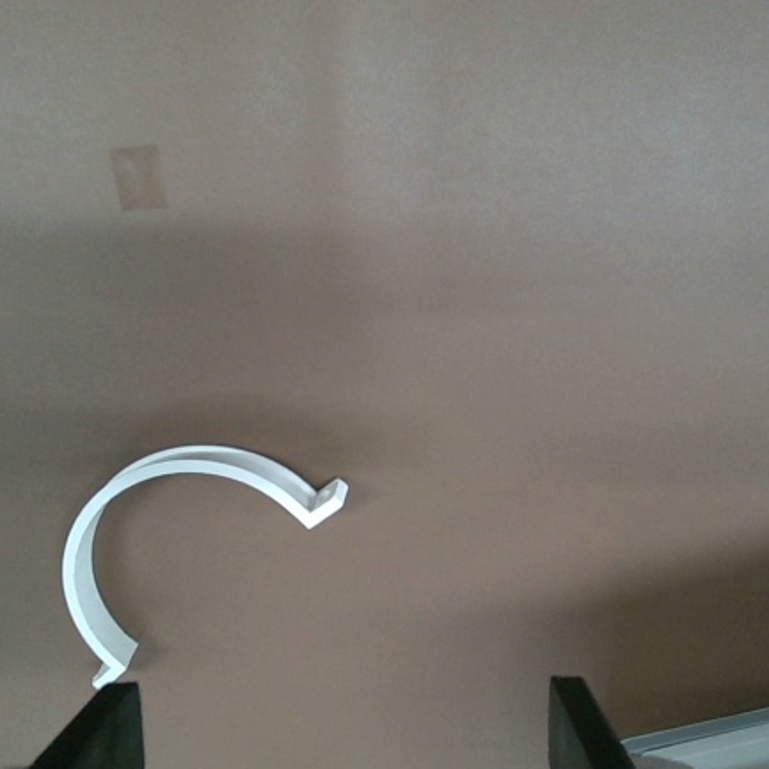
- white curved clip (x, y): (116, 503)
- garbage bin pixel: no garbage bin in this image
